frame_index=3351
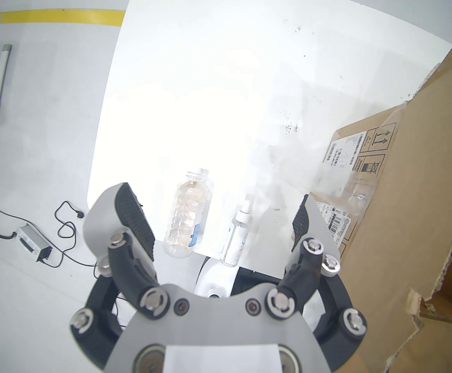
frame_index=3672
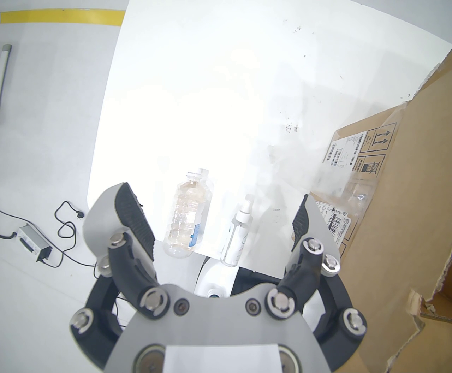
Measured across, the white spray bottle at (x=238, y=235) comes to 1.5 in.
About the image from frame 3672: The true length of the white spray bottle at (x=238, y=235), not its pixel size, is 6.1 in.
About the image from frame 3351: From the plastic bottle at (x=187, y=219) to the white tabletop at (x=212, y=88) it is 11.1 in.
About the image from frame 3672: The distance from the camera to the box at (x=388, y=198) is 5.8 in.
